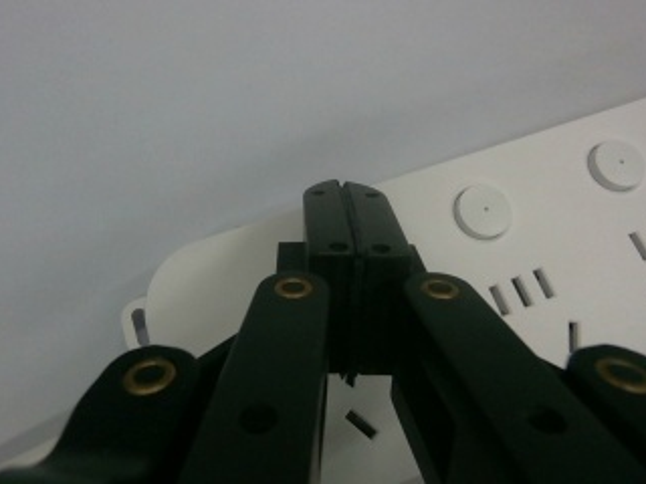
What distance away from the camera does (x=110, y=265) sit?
0.137 m

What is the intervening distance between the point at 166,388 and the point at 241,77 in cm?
13.2

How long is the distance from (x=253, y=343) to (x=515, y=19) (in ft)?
0.596

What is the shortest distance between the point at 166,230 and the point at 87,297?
0.102 feet

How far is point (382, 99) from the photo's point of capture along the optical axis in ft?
0.535

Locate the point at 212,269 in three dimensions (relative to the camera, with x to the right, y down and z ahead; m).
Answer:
(-0.027, 0.007, 0.105)

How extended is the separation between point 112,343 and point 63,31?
121 mm

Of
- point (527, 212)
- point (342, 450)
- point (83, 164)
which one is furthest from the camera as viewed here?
point (83, 164)

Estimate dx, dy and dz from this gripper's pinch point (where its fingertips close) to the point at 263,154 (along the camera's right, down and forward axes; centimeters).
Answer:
(-2.3, -2.6, 4.5)

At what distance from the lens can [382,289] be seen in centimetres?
7.9

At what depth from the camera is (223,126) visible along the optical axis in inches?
6.10

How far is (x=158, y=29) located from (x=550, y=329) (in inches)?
6.62

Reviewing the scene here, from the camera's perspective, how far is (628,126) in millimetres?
132

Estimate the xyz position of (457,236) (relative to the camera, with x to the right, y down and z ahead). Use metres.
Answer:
(0.035, -0.001, 0.117)

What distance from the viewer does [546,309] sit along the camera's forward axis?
113 millimetres

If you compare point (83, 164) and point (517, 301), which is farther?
point (83, 164)

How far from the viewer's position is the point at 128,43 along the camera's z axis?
6.42 inches

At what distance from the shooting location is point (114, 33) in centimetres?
16.4

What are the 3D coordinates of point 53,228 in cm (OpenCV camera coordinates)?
(-8.8, -0.4, 13.9)

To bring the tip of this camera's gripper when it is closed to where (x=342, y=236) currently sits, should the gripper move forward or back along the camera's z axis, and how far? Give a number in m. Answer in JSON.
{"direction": "back", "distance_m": 0.023}

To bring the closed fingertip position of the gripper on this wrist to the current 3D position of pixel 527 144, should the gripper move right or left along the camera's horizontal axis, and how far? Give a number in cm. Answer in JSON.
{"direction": "right", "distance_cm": 5.7}

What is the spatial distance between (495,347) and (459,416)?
11 millimetres

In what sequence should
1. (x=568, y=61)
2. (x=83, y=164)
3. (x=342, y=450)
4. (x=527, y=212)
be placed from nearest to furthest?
(x=342, y=450)
(x=527, y=212)
(x=83, y=164)
(x=568, y=61)

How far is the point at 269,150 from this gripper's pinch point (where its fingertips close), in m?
0.057

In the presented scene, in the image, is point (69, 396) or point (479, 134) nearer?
point (69, 396)

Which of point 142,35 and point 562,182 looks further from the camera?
point 142,35

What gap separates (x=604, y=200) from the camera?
12.3 cm
